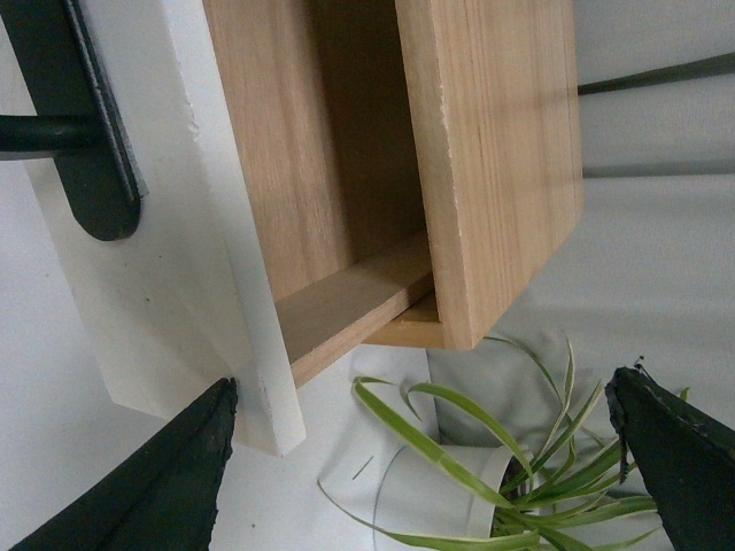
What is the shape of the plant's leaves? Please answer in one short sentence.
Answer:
The leaves are long, narrow and curved.
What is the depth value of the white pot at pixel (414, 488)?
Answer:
About 18.4in
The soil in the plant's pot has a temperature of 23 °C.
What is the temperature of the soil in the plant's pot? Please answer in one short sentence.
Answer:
The soil temperature is 23 °C.
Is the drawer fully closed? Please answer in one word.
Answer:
No
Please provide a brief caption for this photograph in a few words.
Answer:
Open wooden drawer beside a potted plant
